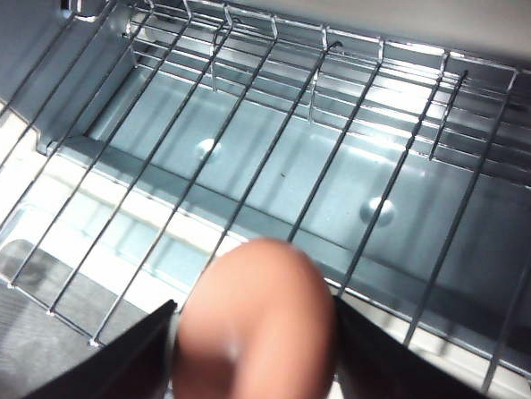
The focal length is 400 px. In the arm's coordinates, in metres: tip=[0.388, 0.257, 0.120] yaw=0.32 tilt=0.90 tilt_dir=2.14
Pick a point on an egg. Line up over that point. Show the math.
Egg: pixel (254, 344)
Going straight down, the gripper lands at: (255, 310)
Error right in the image ≈ 0.005 m
Error up in the image ≈ -0.013 m
Image right, in the arm's axes = (cos(yaw), sin(yaw)) = (cos(0.32), sin(0.32)) = (0.949, 0.315)
Image up, in the arm's axes = (-sin(yaw), cos(yaw)) = (-0.315, 0.949)
Move = error right · image right + error up · image up = 0.005 · (0.949, 0.315) + (-0.013) · (-0.315, 0.949) = (0.009, -0.011) m
Target = tip + move = (0.388, 0.257) + (0.009, -0.011) = (0.397, 0.246) m
Length of the move = √(0.009² + (-0.011)²) = 0.014 m
Already lined up (within 0.02 m)? 0.014 < 0.02, so yes
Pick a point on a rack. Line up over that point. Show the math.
Rack: pixel (217, 140)
Going straight down, the gripper lands at: (255, 310)
Error right in the image ≈ -0.034 m
Error up in the image ≈ 0.106 m
Image right, in the arm's axes = (cos(yaw), sin(yaw)) = (cos(0.32), sin(0.32)) = (0.949, 0.315)
Image up, in the arm's axes = (-sin(yaw), cos(yaw)) = (-0.315, 0.949)
Move = error right · image right + error up · image up = -0.034 · (0.949, 0.315) + 0.106 · (-0.315, 0.949) = (-0.066, 0.090) m
Target = tip + move = (0.388, 0.257) + (-0.066, 0.090) = (0.322, 0.347) m
Length of the move = √((-0.066)² + 0.090²) = 0.112 m
Already lined up (within 0.02 m)? 0.112 ≥ 0.02, so no
